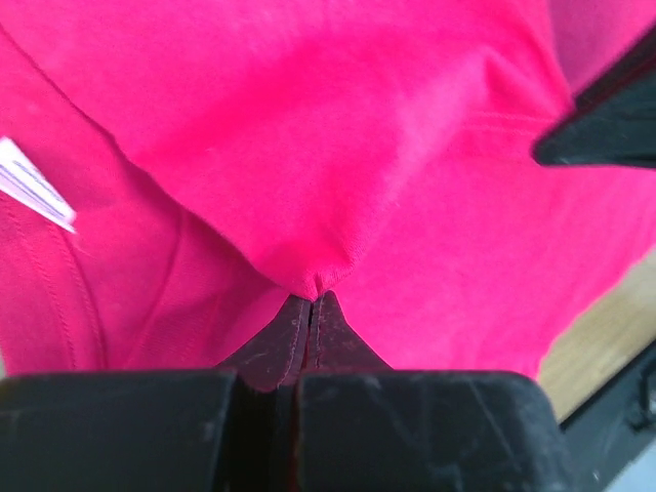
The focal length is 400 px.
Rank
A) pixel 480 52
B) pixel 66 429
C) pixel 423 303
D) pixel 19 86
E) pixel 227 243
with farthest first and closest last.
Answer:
pixel 423 303 > pixel 480 52 > pixel 227 243 > pixel 19 86 > pixel 66 429

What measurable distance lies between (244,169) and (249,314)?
5.7 centimetres

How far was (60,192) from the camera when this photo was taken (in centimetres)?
11.7

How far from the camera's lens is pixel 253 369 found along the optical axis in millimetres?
76

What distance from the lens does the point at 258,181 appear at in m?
0.136

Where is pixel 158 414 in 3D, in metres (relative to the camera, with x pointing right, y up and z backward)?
(-0.014, -0.013, -0.032)

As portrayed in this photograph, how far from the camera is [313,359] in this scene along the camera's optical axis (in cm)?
8.3

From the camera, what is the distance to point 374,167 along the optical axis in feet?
0.495

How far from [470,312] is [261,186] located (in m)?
0.153

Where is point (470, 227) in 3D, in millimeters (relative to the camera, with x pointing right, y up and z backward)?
(75, 13, -216)

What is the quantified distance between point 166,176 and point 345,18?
0.089m

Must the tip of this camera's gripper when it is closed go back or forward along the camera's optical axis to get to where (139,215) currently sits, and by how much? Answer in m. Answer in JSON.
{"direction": "back", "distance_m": 0.021}

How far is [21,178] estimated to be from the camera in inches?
4.22

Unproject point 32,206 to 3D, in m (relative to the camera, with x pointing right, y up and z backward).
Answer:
(-0.082, 0.012, -0.109)

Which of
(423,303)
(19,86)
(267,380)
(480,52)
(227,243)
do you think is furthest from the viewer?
(423,303)

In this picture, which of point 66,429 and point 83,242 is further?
point 83,242

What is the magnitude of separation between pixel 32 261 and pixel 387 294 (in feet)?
0.468

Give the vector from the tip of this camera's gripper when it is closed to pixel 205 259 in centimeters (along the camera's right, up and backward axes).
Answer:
(-3.9, 1.3, 0.7)

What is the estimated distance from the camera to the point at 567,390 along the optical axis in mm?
319

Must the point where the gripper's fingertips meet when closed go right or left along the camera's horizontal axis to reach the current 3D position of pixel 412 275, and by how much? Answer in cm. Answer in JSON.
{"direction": "right", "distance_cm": 4.7}

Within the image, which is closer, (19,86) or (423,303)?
(19,86)

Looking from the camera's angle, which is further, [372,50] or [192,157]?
[372,50]

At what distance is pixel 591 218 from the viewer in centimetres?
26.9

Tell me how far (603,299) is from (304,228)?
0.927 ft

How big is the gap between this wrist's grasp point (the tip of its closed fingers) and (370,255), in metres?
0.047

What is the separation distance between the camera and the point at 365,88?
0.149 m

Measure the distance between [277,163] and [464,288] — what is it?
5.42 inches
